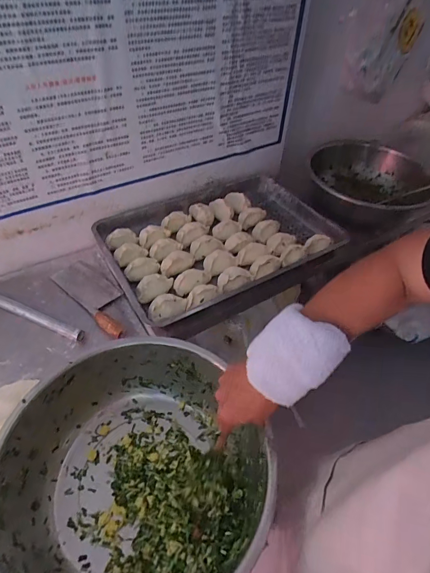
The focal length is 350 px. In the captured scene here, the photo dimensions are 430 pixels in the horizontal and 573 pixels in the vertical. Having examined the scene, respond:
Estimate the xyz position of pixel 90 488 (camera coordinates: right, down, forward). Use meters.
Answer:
(-0.205, 0.332, 0.569)

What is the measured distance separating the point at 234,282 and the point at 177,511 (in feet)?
1.51

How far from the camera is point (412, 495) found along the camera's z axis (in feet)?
0.89

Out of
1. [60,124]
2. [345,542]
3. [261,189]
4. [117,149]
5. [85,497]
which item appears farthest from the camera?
[261,189]

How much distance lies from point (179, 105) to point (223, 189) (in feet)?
0.97

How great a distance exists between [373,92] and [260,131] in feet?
1.17

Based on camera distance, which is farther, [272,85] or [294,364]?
[272,85]

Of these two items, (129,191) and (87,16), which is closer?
(87,16)

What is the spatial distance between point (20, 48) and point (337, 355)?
2.402 feet

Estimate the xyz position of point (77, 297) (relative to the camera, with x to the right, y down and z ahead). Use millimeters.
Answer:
(-330, 25, 830)

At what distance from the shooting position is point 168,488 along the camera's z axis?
1.787ft

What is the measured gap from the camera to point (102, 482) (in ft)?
1.89

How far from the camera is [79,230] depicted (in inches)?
36.64

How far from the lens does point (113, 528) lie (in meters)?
0.53

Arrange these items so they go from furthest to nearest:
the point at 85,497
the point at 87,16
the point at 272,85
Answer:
the point at 272,85 → the point at 87,16 → the point at 85,497

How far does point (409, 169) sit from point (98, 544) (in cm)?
125.8

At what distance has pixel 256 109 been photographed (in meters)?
0.96

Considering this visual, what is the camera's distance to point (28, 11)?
58.9cm

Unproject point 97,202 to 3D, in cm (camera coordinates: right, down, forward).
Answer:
(-30.8, -22.0, 90.9)

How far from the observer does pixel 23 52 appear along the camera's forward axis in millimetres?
621

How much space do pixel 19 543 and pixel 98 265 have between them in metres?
0.60

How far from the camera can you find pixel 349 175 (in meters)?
1.15

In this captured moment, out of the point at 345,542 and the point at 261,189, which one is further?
the point at 261,189
